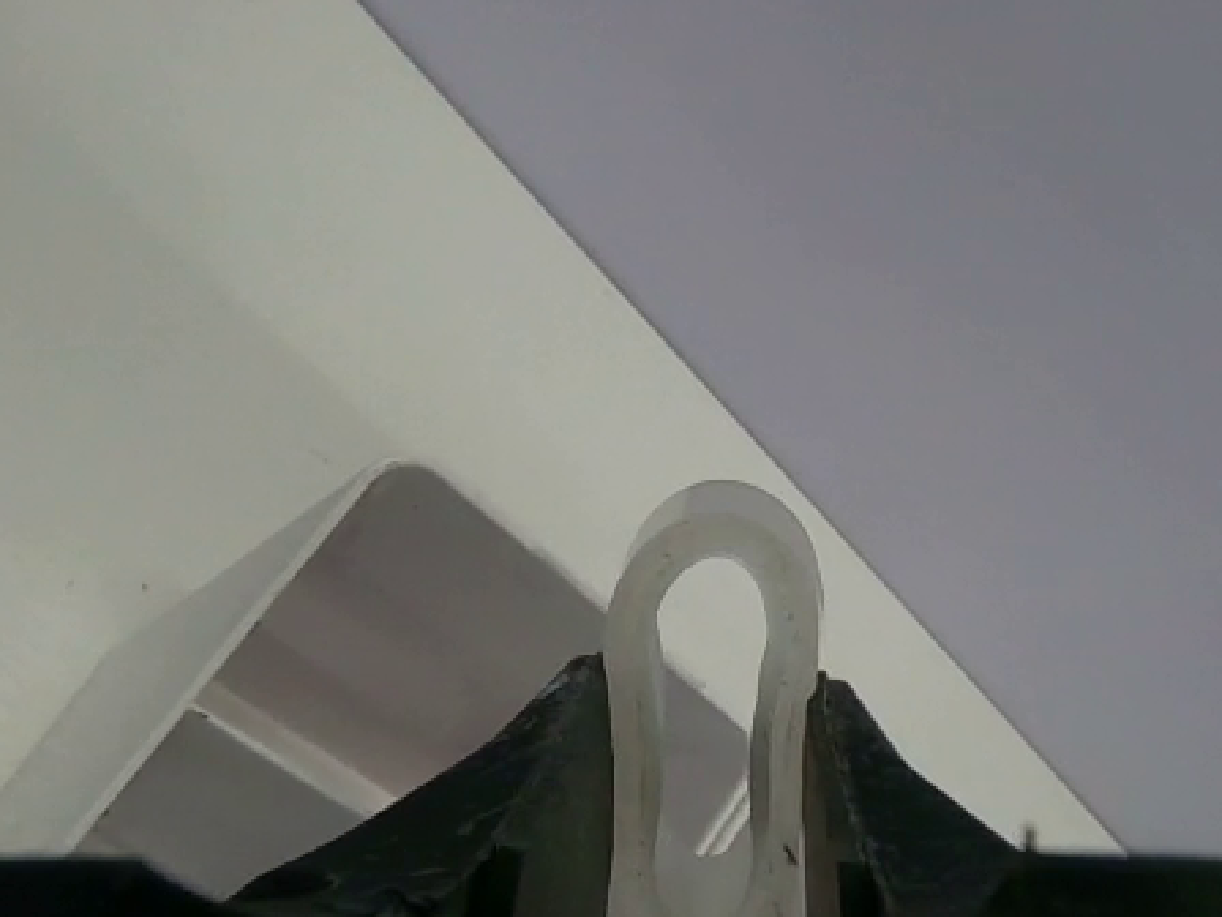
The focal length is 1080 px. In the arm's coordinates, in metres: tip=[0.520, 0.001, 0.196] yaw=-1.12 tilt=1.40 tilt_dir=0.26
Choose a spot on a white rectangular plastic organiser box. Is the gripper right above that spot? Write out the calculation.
White rectangular plastic organiser box: at (181, 705)
Going straight down, the gripper lands at: (195, 847)
Gap right in the picture ≈ -0.047 m
Gap up in the picture ≈ 0.000 m
Picture right, in the arm's axes = (cos(yaw), sin(yaw)) = (cos(-1.12), sin(-1.12)) = (0.436, -0.900)
Picture up, in the arm's axes = (-sin(yaw), cos(yaw)) = (0.900, 0.436)
Move = gap right × picture right + gap up × picture up = -0.047 × (0.436, -0.900) + 0.000 × (0.900, 0.436) = (-0.020, 0.042) m
New position = tip + move = (0.520, 0.001) + (-0.020, 0.042) = (0.500, 0.043) m
Length of the move = √((-0.020)² + 0.042²) = 0.047 m
Lined up (within 0.02 m)? 0.047 ≥ 0.02, so no
